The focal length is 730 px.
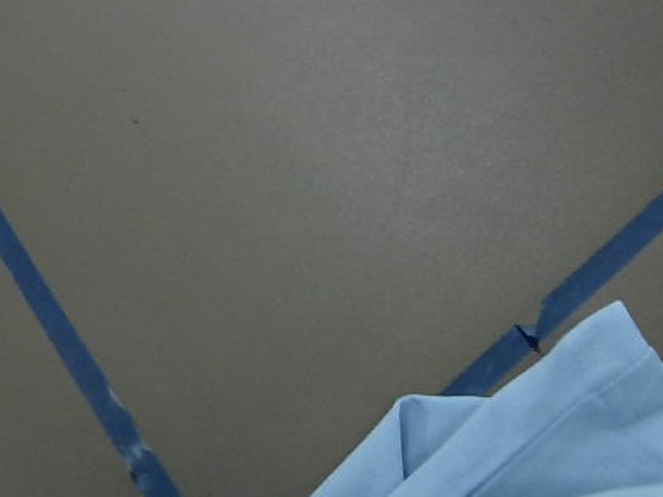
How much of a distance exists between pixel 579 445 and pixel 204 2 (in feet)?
0.843

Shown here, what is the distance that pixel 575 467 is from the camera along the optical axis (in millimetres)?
214

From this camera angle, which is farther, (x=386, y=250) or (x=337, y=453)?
(x=386, y=250)

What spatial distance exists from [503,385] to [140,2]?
0.256 meters

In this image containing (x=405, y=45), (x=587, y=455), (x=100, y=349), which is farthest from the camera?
(x=405, y=45)

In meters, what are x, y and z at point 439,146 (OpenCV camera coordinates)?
(0.041, -0.039, 0.275)

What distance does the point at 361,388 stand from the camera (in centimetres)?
24.4

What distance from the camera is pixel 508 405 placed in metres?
0.219

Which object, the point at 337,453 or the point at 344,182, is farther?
the point at 344,182

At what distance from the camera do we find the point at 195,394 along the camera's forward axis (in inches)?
10.29

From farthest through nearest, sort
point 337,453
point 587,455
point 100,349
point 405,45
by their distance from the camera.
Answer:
point 405,45 → point 100,349 → point 337,453 → point 587,455

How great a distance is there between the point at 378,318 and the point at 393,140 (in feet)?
0.241

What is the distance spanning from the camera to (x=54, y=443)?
267mm

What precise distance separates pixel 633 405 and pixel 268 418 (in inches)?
4.61

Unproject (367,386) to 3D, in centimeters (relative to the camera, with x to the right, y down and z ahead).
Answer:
(1.2, 4.6, 24.3)

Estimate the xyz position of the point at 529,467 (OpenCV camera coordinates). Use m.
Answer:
(0.059, 0.065, 0.216)

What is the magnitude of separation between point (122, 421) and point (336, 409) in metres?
0.078

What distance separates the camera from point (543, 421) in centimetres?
21.6

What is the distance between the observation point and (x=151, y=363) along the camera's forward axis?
10.72 inches

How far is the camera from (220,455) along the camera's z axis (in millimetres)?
249

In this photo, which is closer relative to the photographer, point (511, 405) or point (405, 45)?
point (511, 405)

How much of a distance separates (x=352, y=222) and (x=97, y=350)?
106 mm

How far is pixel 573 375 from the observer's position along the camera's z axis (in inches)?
8.53
